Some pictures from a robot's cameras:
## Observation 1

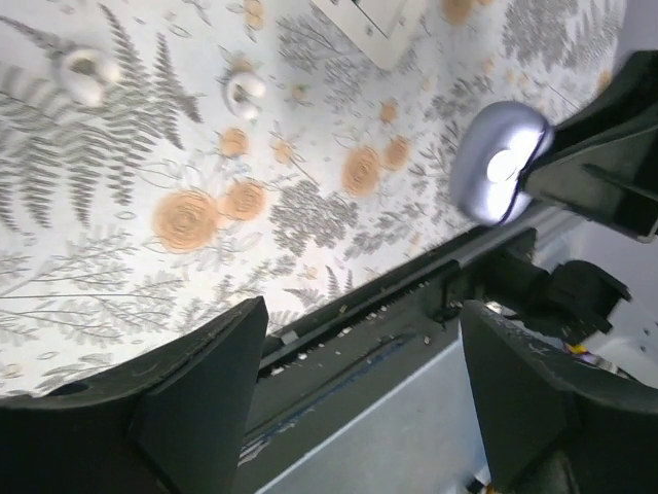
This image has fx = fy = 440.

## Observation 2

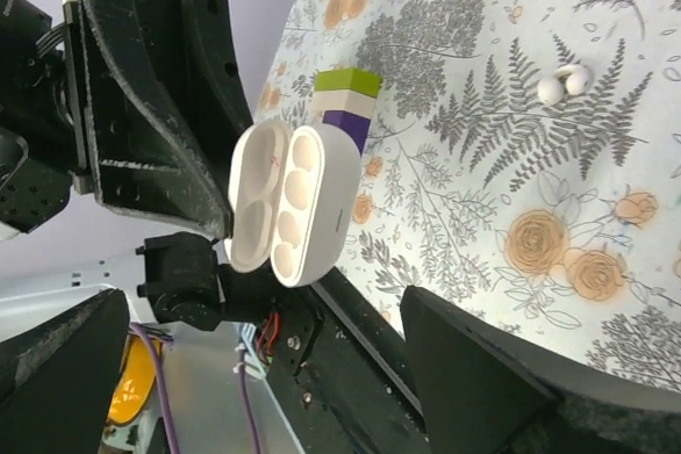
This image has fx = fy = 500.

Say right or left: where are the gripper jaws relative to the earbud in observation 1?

right

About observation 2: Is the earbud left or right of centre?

right

